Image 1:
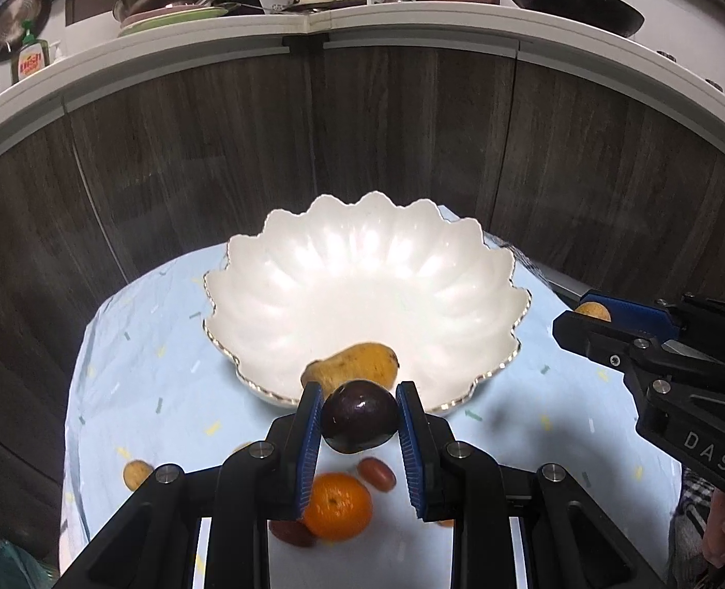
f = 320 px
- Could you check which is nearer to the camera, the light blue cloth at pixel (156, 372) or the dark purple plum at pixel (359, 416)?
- The dark purple plum.
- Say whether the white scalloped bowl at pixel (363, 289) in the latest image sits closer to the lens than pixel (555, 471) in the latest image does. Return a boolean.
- False
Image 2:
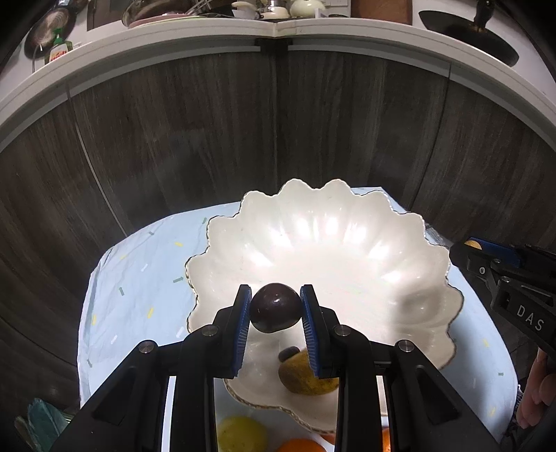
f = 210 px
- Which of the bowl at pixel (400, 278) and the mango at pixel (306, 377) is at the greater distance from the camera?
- The bowl.
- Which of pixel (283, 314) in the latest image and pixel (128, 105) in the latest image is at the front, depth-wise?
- Pixel (283, 314) in the latest image.
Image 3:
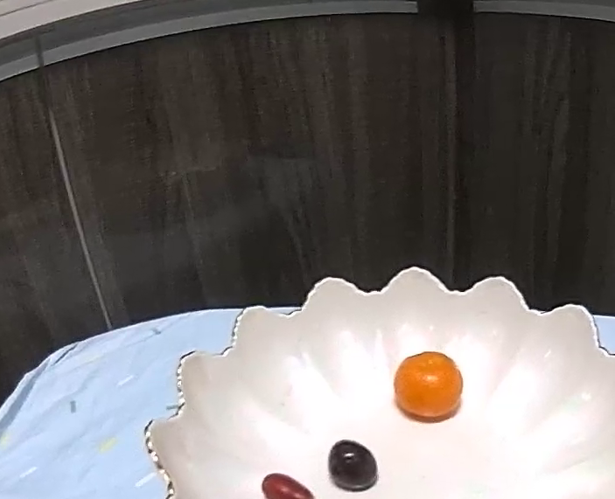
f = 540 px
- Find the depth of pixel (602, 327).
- ~40.4 centimetres.
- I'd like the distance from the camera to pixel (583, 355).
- ~30.4 centimetres.
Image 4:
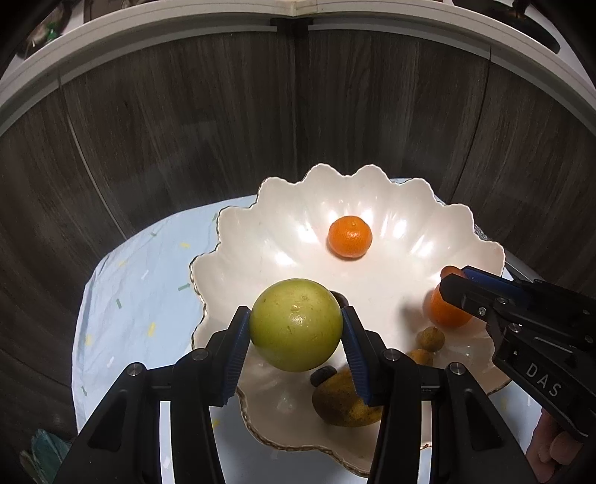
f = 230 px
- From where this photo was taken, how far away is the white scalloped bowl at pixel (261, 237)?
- ~22.4 centimetres.
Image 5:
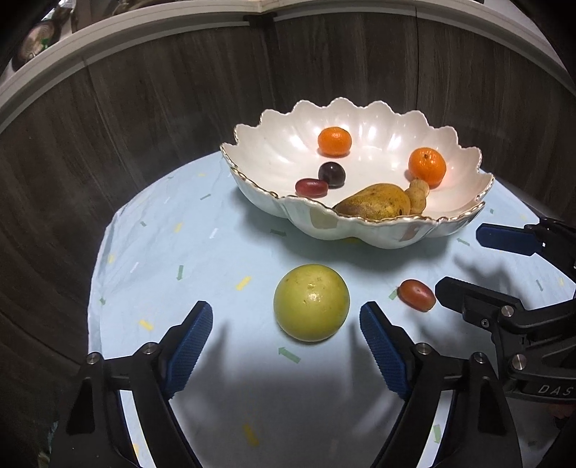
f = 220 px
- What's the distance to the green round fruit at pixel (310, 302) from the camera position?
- ~11.1 centimetres.
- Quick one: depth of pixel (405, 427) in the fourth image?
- ~4.3 centimetres.
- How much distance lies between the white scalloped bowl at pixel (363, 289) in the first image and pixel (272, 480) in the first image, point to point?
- ~27.8 centimetres.
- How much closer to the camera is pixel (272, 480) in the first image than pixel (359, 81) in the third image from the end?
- 50.7 centimetres.
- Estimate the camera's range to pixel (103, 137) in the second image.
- ~22.8 centimetres.
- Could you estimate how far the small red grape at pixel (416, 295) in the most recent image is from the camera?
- ~13.3 centimetres.
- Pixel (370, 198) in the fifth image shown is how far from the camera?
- ~14.9 centimetres.
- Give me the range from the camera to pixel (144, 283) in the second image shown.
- ~24.4 centimetres.
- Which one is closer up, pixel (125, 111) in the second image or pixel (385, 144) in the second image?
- Pixel (125, 111) in the second image.
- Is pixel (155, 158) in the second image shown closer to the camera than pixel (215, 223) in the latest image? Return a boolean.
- False
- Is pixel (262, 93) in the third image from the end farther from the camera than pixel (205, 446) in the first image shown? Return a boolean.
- True
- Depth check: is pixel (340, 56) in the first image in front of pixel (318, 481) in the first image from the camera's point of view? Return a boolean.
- False
